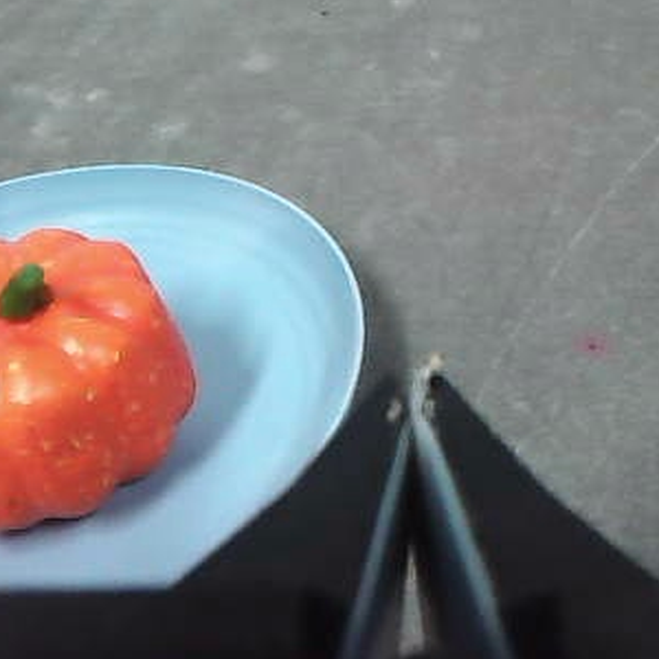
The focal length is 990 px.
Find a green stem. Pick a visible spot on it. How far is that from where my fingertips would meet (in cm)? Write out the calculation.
Where the fingertips would meet: at (412, 398), depth ~ 13.4 cm
Green stem: at (27, 297), depth ~ 24.3 cm
Forward = object depth - fingertip depth = 24.3 - 13.4 = 10.9 cm
Right of the fingertips ~ -9.4 cm
Down from the fingertips ~ -0.4 cm
Straight-line distance = sqrt(forward**2 + right**2 + down**2) = sqrt(10.9**2 + (-9.4)**2 + (-0.4)**2) = 14.4 cm
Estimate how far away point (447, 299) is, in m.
0.32
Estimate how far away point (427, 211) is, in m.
0.36
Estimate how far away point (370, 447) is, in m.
0.10
